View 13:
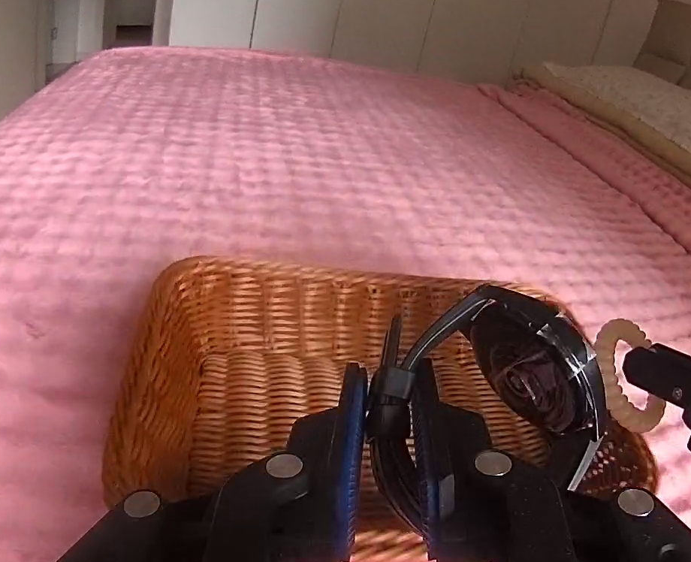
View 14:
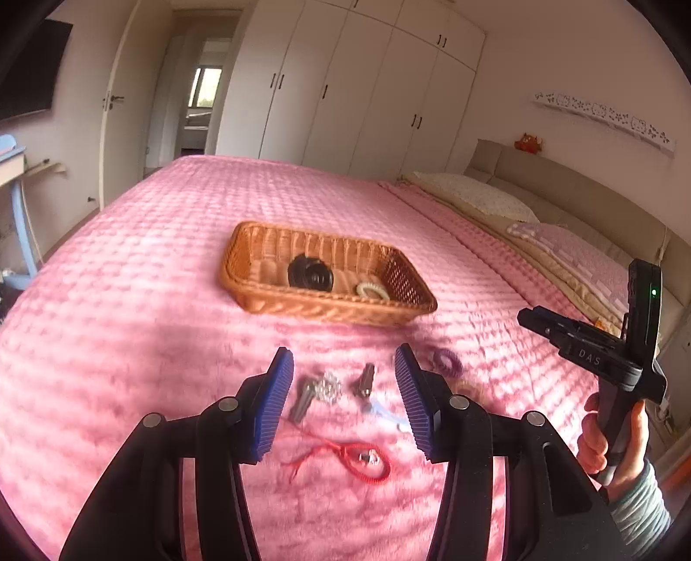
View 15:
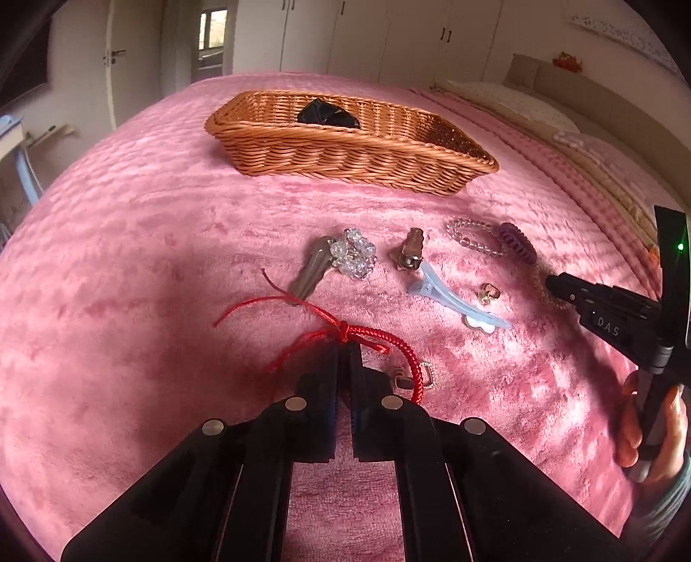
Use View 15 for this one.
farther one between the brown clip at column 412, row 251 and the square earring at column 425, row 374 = The brown clip
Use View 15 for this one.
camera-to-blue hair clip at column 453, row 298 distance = 15.9 centimetres
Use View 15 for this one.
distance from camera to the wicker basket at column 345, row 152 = 20.9 centimetres
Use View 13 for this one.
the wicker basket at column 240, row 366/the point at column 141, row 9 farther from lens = The point at column 141, row 9
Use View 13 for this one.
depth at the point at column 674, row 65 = 129.2 centimetres
